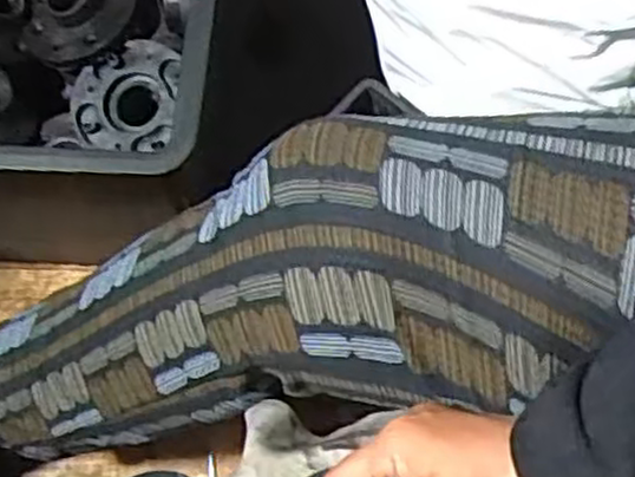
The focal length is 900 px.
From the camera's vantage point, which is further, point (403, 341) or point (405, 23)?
point (405, 23)

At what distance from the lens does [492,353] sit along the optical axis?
0.412m

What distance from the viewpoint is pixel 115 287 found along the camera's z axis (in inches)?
20.80

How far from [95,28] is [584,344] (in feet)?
1.525

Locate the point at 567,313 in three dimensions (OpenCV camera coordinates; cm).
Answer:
(11.1, 3.3, 39.5)

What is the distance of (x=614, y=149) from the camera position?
409mm

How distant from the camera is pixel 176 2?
0.682m

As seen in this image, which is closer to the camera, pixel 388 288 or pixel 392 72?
pixel 388 288

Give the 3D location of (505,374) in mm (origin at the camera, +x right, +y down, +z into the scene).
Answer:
(87, 63, 413)

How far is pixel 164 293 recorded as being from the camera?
0.489 metres

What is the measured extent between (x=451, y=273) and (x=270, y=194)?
0.100 metres

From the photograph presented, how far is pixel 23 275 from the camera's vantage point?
78.2 cm

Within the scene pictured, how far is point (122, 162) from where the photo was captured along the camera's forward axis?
542 millimetres

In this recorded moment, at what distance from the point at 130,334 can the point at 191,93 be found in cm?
15.5

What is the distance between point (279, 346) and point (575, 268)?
152 mm

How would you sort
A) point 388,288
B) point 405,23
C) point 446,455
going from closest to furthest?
1. point 446,455
2. point 388,288
3. point 405,23

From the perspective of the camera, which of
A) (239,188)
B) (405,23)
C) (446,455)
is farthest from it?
(405,23)

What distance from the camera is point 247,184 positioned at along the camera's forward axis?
1.519 feet

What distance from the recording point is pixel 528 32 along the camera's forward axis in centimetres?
57.6

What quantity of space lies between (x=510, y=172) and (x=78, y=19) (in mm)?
417

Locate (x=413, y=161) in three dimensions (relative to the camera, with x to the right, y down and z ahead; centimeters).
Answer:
(4.6, -3.7, 42.6)

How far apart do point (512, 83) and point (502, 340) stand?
261 millimetres

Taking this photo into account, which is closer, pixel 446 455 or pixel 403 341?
pixel 446 455
